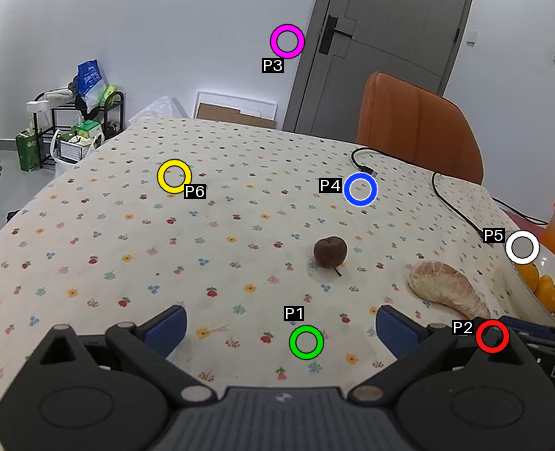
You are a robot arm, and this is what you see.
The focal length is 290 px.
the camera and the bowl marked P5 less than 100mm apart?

No.

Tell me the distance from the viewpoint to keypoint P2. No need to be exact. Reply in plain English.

Measured from the camera, keypoint P2 is 73mm away.

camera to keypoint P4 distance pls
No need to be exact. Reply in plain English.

Looking through the camera, keypoint P4 is about 345mm away.

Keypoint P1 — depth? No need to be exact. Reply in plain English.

The camera is separated from keypoint P1 by 162mm.

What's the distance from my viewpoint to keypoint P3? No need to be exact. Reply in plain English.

In camera coordinates, keypoint P3 has a depth of 1349mm.

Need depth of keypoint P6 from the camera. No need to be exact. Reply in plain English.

Keypoint P6 appears at a camera distance of 285mm.

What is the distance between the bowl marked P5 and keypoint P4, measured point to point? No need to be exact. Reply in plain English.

From the bowl marked P5 to keypoint P4 it is 241mm.

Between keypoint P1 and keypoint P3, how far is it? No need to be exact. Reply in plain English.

As the crow flies, keypoint P3 to keypoint P1 is 1587mm.

